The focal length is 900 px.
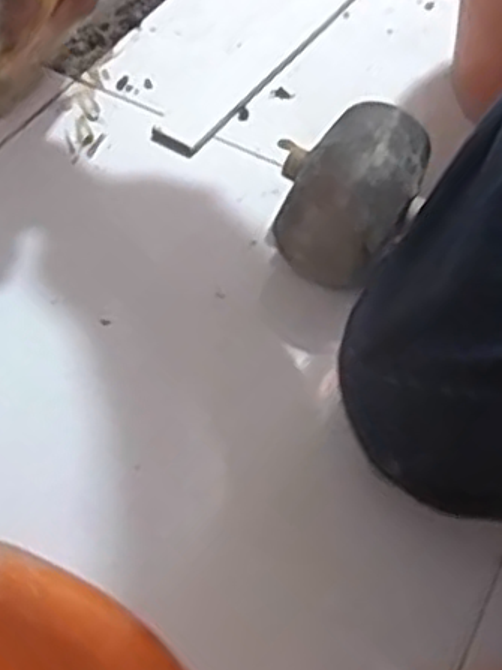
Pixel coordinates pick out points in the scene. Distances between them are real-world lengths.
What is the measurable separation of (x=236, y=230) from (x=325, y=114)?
0.487 feet

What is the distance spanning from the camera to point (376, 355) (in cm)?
41.1

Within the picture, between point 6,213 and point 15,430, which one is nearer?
point 15,430

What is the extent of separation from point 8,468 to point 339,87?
0.397m

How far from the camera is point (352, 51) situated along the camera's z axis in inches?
28.67

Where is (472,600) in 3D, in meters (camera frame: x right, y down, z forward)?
(0.110, 0.132, 0.461)

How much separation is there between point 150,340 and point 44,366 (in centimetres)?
6.4

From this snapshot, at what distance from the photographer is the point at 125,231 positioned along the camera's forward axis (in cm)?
58.6

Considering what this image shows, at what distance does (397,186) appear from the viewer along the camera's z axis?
0.541 metres

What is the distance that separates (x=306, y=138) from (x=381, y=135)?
0.127 meters

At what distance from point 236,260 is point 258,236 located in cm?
2.7

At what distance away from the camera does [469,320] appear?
383mm

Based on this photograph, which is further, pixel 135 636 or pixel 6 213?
pixel 6 213

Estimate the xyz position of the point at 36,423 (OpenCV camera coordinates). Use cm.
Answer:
(-11.8, 4.9, 49.2)

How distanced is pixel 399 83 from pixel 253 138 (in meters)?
0.139

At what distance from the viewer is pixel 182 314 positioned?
0.542 metres

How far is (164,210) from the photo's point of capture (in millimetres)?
600

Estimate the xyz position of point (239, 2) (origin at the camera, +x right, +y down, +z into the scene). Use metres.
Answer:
(-0.010, -0.283, 0.757)

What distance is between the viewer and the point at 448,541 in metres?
0.481

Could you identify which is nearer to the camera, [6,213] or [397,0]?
[6,213]

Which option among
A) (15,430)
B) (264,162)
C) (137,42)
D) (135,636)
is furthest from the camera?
(137,42)

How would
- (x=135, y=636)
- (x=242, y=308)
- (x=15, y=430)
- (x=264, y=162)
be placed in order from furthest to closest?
1. (x=264, y=162)
2. (x=242, y=308)
3. (x=15, y=430)
4. (x=135, y=636)

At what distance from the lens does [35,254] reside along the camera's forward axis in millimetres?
564
